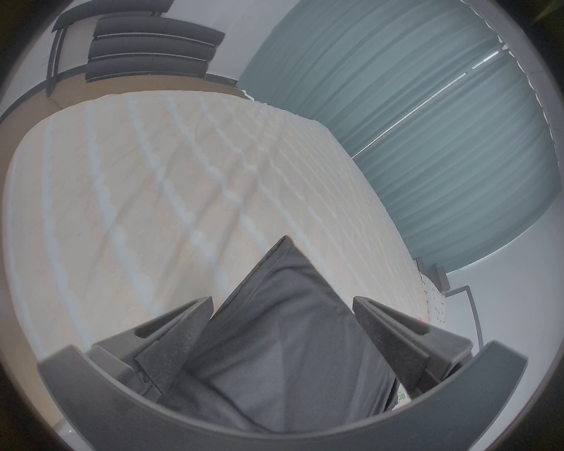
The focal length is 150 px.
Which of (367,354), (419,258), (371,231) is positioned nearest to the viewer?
(367,354)

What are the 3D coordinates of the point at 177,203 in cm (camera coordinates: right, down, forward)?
(-12.6, -2.7, 16.3)

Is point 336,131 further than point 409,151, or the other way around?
point 336,131

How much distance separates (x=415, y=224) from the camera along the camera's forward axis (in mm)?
1209

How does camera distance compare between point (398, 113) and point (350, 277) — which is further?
point (398, 113)

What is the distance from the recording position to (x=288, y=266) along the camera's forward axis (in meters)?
0.212

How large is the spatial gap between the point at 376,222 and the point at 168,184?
0.770 meters

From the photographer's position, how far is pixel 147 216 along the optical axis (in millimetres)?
134

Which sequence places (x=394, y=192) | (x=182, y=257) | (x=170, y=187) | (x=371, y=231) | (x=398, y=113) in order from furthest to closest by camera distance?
(x=394, y=192) > (x=398, y=113) > (x=371, y=231) > (x=170, y=187) > (x=182, y=257)

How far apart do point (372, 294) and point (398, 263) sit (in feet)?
1.535

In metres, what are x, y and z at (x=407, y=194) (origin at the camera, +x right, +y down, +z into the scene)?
(1.167, -0.284, 1.143)

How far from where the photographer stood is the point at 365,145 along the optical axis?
3.813 feet

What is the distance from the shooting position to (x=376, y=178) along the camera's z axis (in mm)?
1234

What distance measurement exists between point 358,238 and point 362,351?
0.301m

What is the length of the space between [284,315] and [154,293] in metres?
0.151

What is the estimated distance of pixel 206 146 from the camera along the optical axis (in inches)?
9.08

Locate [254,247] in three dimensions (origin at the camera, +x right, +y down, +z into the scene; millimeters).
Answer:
(-36, 30, 205)

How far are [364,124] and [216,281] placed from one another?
61.04 inches

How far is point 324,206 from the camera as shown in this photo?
1.241 ft

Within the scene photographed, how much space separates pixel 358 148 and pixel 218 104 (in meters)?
1.311

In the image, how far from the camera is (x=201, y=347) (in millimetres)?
109

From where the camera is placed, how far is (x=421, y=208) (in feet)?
3.664

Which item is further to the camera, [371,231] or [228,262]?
[371,231]
